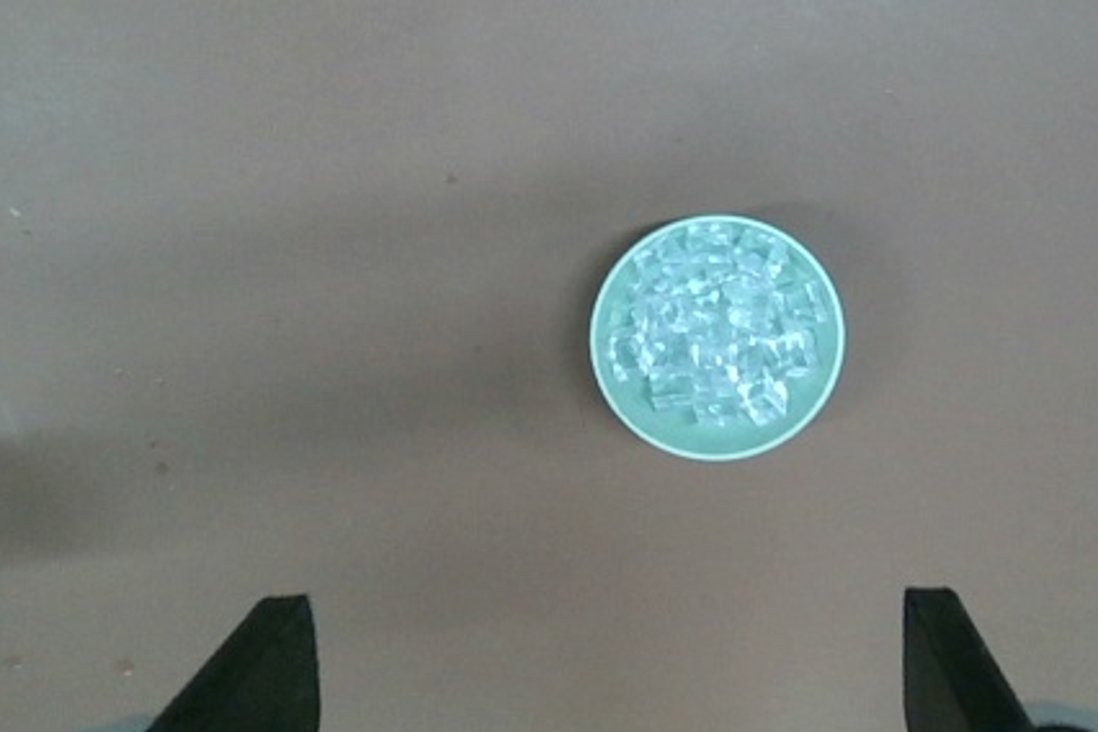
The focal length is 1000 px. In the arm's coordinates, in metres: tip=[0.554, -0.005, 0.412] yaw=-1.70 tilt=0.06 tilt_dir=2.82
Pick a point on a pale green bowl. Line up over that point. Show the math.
Pale green bowl: at (666, 429)
Spot straight below the gripper: (655, 242)
Offset right in the image ≈ 0.005 m
Offset up in the image ≈ -0.106 m
Image right, in the arm's axes = (cos(yaw), sin(yaw)) = (cos(-1.70), sin(-1.70)) = (-0.129, -0.992)
Image up, in the arm's axes = (-sin(yaw), cos(yaw)) = (0.992, -0.129)
Move = offset right * image right + offset up * image up = 0.005 * (-0.129, -0.992) + (-0.106) * (0.992, -0.129) = (-0.106, 0.009) m
Target = tip + move = (0.554, -0.005) + (-0.106, 0.009) = (0.448, 0.004) m
Distance to move = sqrt((-0.106)^2 + 0.009^2) = 0.106 m
Lined up already (within 0.02 m)? 0.106 >= 0.02, so no
